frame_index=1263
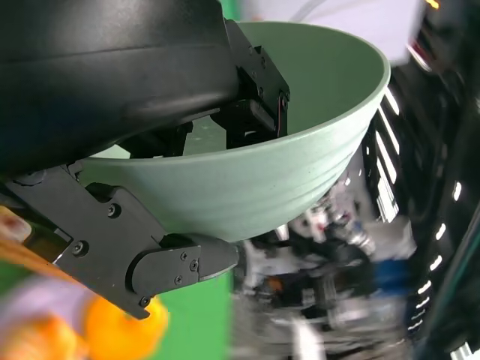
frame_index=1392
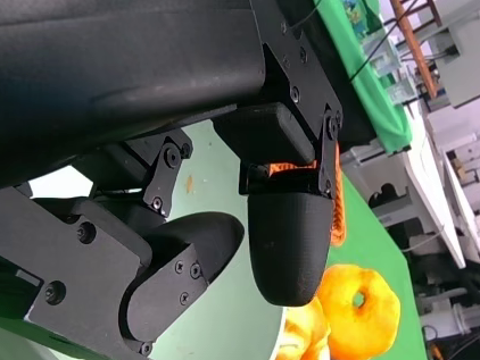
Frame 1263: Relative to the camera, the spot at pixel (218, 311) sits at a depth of 2.6ft.
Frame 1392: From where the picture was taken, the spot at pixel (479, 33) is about 4.5ft away.
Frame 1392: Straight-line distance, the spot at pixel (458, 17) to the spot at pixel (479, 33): 0.3ft.
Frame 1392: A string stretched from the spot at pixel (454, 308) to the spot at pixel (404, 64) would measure 6.9ft.
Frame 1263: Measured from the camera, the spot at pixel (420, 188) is 14.9ft away.
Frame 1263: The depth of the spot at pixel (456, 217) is 13.6ft.
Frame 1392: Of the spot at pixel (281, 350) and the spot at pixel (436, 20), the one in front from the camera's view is the spot at pixel (281, 350).
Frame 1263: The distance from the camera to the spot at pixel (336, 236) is 11.0ft.
